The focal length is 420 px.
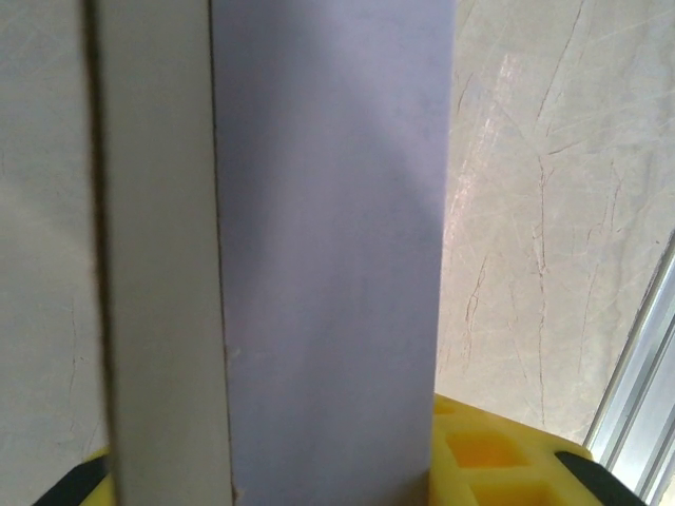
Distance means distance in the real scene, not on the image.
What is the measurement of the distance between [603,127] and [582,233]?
0.168 feet

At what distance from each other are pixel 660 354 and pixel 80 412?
0.964 ft

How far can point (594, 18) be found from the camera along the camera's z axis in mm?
185

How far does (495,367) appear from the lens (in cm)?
20.9

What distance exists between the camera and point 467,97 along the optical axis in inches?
7.23

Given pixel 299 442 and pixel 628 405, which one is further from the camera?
pixel 628 405

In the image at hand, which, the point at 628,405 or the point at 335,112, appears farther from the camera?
the point at 628,405

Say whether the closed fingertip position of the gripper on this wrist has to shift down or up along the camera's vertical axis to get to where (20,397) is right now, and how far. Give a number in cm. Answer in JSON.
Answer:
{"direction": "down", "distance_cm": 2.8}

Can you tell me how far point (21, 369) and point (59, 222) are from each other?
0.221 ft

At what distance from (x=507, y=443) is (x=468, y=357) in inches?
5.78

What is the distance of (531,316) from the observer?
0.207 metres

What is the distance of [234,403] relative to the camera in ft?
0.175

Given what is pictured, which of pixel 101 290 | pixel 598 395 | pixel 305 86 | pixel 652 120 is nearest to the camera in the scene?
pixel 305 86

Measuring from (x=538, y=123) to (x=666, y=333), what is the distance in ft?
0.445

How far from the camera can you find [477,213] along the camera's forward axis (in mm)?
194

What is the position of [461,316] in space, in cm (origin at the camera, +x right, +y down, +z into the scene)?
(6.3, 3.0, 20.2)

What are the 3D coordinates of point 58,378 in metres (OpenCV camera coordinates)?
(-0.120, 0.055, 0.181)

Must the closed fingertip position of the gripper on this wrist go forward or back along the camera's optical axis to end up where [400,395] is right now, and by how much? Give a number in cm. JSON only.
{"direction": "back", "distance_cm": 3.6}

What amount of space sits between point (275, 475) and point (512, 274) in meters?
0.175

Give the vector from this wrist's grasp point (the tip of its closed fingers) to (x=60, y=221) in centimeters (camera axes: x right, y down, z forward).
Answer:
(-11.3, -4.9, 7.7)

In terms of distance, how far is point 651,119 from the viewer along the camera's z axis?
7.77 inches

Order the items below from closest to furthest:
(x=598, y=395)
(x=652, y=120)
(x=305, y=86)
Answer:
1. (x=305, y=86)
2. (x=652, y=120)
3. (x=598, y=395)

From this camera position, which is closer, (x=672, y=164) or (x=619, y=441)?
(x=672, y=164)

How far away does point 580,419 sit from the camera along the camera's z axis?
0.222m

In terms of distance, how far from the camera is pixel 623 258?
208 millimetres

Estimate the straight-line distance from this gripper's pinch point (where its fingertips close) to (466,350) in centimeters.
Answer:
13.1

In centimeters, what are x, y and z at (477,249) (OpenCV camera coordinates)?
(6.9, -0.2, 19.7)
